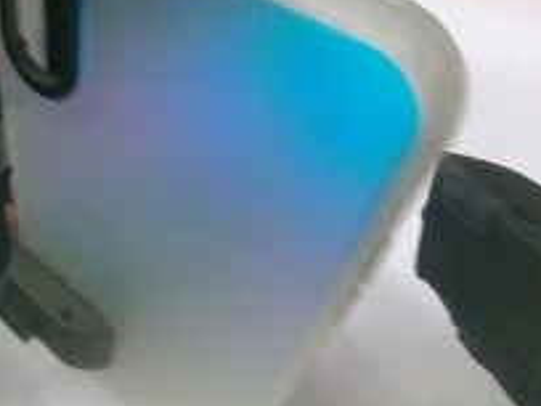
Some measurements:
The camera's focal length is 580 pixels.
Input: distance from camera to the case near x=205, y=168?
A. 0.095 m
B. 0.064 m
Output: A.
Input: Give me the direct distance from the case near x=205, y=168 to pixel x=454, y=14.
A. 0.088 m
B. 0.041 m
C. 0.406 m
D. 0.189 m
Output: C.
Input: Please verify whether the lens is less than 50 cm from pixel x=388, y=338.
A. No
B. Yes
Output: B.
